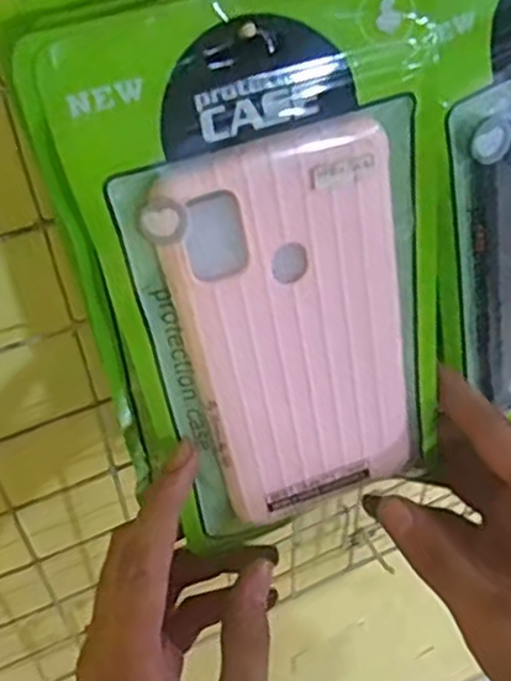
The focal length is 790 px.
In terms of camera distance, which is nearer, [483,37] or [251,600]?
[483,37]

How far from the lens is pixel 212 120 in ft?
0.735

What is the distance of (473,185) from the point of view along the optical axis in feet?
0.903

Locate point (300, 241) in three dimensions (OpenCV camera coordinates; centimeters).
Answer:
(1.4, -3.2, 25.1)

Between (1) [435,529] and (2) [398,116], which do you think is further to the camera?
(1) [435,529]

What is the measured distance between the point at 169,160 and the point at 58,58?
0.040 metres

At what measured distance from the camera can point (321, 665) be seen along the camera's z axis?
1.363m

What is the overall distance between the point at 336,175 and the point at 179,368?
0.271 feet

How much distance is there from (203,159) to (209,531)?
0.158 m

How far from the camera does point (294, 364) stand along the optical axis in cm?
28.0

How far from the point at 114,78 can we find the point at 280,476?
16.3 centimetres

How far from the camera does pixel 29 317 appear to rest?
343 millimetres

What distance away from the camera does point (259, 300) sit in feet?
0.851

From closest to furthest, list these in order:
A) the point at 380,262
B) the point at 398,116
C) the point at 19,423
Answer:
the point at 398,116
the point at 380,262
the point at 19,423

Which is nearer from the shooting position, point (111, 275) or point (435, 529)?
point (111, 275)

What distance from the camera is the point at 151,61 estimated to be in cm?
21.4

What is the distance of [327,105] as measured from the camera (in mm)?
234

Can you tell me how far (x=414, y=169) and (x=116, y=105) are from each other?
0.098 metres

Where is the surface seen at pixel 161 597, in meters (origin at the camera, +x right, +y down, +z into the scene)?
(-0.033, 0.091, 0.278)

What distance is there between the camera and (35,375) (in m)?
0.378

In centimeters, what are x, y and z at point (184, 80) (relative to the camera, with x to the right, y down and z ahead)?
(-2.0, -7.2, 21.8)

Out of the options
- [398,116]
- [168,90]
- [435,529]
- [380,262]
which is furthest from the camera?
[435,529]

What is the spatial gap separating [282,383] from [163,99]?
110 mm
